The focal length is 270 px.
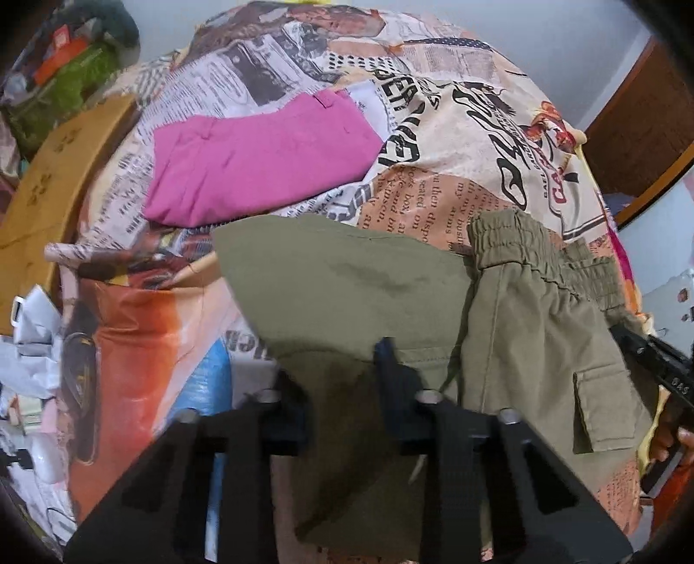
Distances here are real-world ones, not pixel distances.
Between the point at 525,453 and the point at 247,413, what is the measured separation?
8.8 cm

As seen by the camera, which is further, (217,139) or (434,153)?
(217,139)

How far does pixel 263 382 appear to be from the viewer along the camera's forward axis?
0.13 m

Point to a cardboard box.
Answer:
(43, 182)

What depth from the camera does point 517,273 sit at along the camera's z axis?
15.2 centimetres

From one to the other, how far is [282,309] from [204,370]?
6.7 cm

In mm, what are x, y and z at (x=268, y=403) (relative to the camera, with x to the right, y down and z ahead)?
(-27, 42, 82)

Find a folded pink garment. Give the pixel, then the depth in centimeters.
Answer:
(260, 161), 24.0 centimeters

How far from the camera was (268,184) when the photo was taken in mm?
228

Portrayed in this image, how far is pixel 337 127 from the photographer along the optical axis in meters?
0.25

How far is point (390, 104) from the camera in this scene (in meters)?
0.27

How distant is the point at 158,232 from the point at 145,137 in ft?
0.60

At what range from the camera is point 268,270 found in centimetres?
13.6

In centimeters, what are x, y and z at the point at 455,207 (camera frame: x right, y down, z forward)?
(9.1, -6.2, 20.9)

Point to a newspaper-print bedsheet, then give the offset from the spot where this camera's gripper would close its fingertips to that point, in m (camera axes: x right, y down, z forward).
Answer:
(455,143), offset (0.105, -0.168, 0.090)

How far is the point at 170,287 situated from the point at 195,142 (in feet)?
0.59

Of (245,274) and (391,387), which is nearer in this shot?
(391,387)

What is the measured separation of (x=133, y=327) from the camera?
6.17 inches

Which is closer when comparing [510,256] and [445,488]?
[445,488]

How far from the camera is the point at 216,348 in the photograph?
5.63 inches
